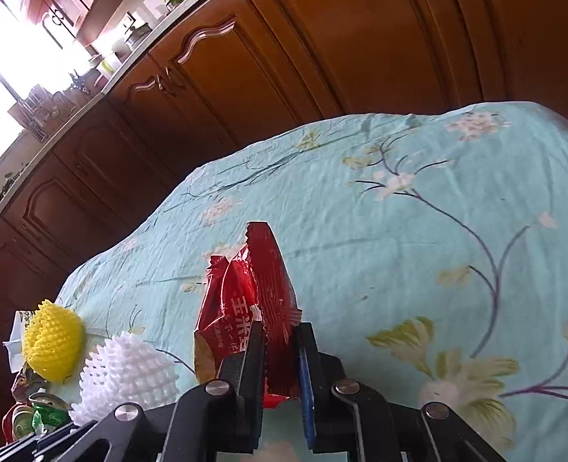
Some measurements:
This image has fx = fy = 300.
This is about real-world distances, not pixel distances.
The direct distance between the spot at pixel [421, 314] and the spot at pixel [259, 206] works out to seven inches.
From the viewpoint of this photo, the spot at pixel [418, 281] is six inches away.
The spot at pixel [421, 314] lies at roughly five inches from the camera.
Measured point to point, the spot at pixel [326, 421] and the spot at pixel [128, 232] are fifty-five inches apart.
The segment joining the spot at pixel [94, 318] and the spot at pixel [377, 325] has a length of fourteen inches.
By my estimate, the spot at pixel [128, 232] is forty-nine inches from the camera.
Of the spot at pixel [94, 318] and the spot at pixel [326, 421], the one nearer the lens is the spot at pixel [326, 421].
